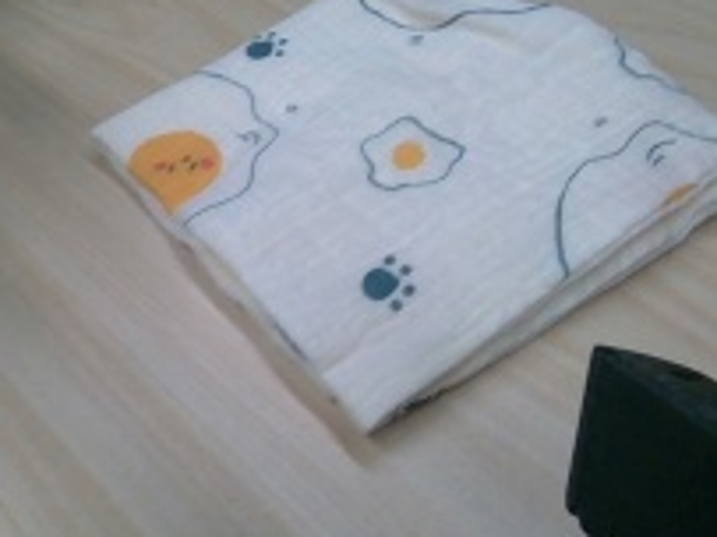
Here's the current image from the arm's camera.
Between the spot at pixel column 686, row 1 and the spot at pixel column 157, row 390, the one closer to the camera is the spot at pixel column 157, row 390.
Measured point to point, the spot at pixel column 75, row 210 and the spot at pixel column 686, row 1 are 24 cm apart.
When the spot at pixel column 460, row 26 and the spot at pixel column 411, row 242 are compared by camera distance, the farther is the spot at pixel column 460, row 26.
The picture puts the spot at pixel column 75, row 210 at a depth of 25 cm.
